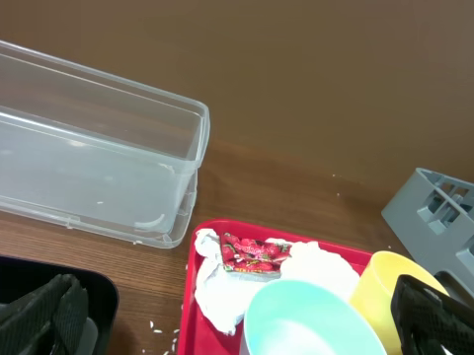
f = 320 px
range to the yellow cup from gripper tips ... 271 millimetres.
